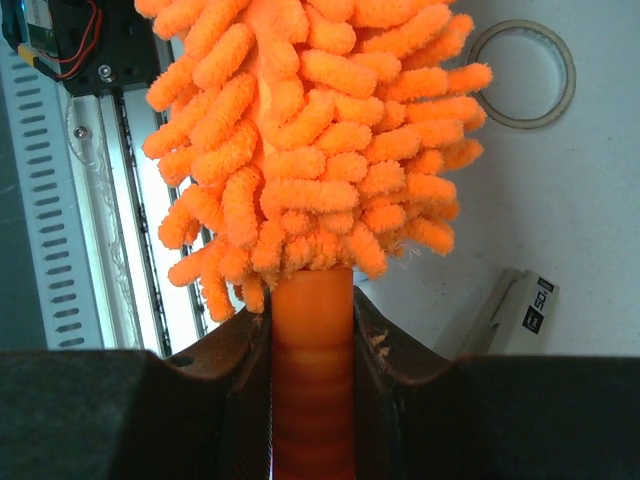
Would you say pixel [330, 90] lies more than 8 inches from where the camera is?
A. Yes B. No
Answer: B. No
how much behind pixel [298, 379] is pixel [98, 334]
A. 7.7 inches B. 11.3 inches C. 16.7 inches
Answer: A. 7.7 inches
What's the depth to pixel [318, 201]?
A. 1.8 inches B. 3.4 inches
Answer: B. 3.4 inches
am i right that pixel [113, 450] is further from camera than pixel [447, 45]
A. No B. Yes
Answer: A. No
